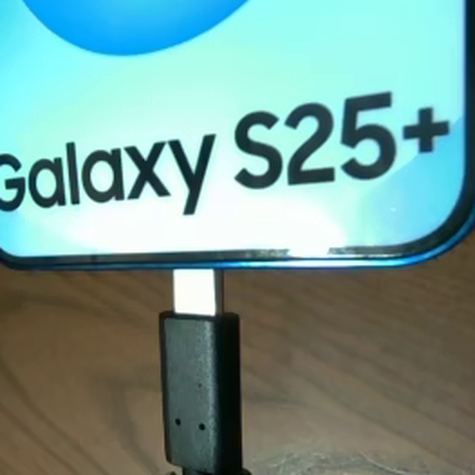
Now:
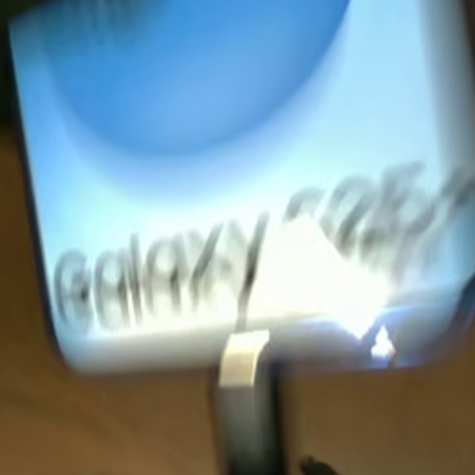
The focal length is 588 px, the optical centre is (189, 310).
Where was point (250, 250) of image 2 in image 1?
moved
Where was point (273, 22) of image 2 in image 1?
out of view
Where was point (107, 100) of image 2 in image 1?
moved
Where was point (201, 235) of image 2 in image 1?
moved
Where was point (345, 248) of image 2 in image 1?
moved
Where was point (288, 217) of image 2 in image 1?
moved
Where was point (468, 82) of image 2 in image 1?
moved
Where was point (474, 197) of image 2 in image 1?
moved
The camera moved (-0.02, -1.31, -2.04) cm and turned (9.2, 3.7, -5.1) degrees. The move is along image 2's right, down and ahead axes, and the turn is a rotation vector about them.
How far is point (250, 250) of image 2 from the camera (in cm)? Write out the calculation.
Match in image 1: it moved, so can't triangulate
Depth ≈ 8.5 cm
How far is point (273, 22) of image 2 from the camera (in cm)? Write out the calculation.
Match in image 1: out of view, so can't triangulate
Depth ≈ 8.4 cm
